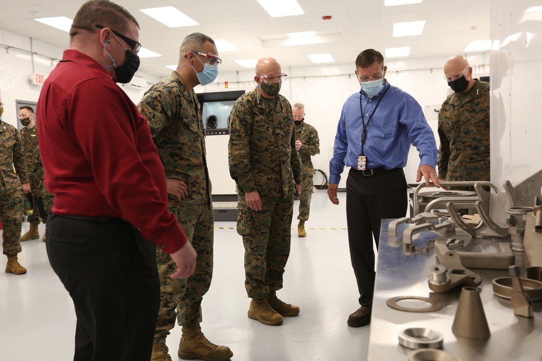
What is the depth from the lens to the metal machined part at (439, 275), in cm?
102.0
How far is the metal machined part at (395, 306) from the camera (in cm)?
95.9
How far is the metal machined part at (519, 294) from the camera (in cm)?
87.2
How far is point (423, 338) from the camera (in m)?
0.776
